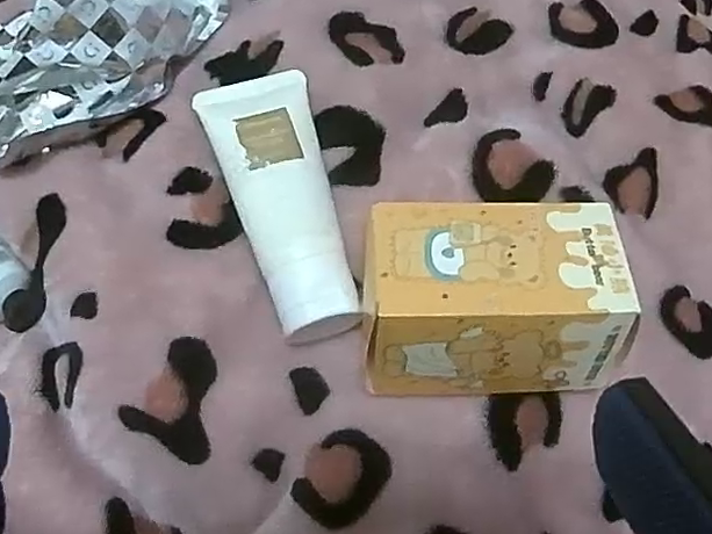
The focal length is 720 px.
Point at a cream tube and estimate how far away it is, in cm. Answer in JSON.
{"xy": [263, 136], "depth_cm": 26.5}
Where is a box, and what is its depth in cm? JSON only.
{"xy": [482, 298], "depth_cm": 19.5}
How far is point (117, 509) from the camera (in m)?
0.21
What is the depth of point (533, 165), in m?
0.27
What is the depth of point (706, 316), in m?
0.24
